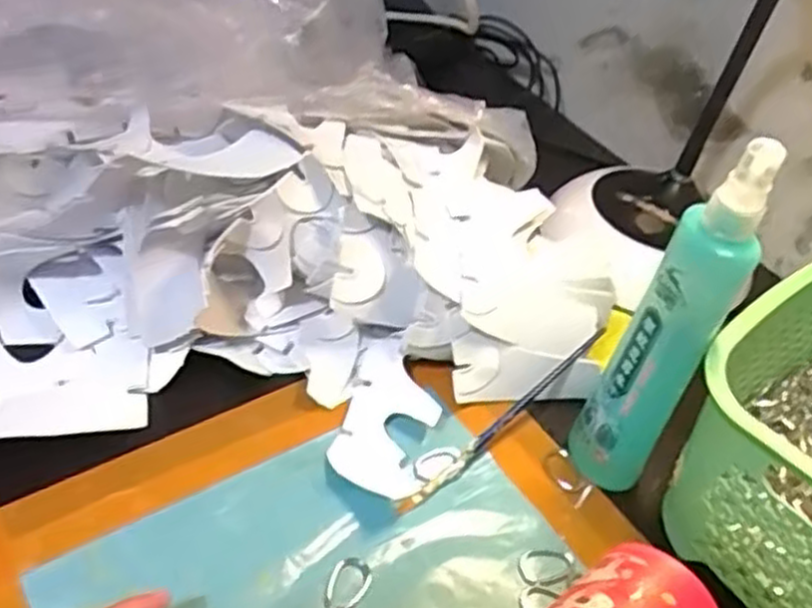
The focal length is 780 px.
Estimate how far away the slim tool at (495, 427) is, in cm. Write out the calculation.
Edges: (397, 510), (604, 333)
True span across the line of sight ≈ 15.9 cm
Apparent span = sqrt((604 - 397)^2 + (510 - 333)^2) = 272 px
Depth = focal length * true span / apparent span = 780 * 15.9 / 272 = 45.6 cm
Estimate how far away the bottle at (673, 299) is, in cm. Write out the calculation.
Edges: (772, 138), (594, 484)
True span across the line of sight ≈ 19.5 cm
Apparent span = sqrt((772 - 594)^2 + (484 - 138)^2) = 389 px
Depth = focal length * true span / apparent span = 780 * 19.5 / 389 = 39.1 cm
